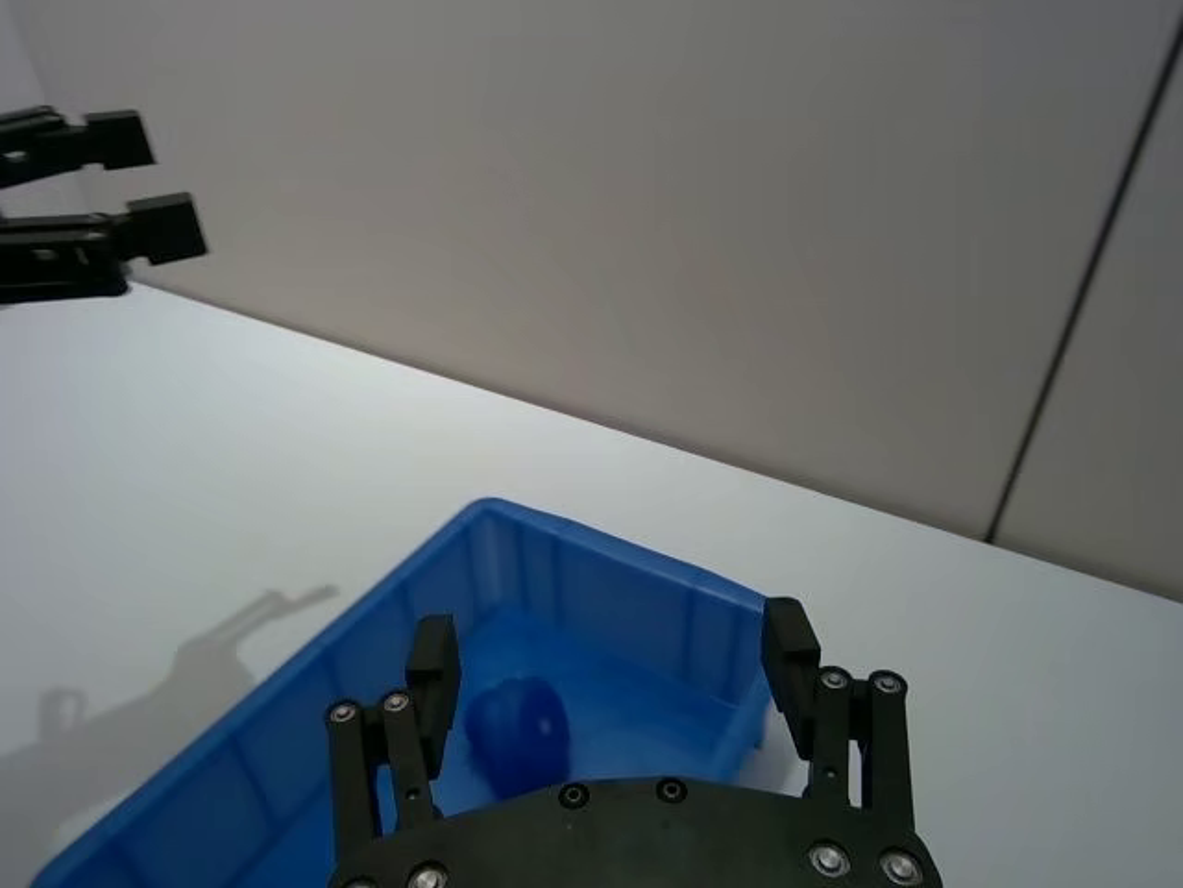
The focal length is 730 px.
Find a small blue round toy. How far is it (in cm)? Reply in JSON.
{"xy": [514, 726], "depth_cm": 29.9}
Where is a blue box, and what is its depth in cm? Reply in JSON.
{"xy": [642, 639], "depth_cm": 36.2}
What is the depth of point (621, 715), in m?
0.353
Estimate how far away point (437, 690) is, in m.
0.155
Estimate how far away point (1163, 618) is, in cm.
39.5
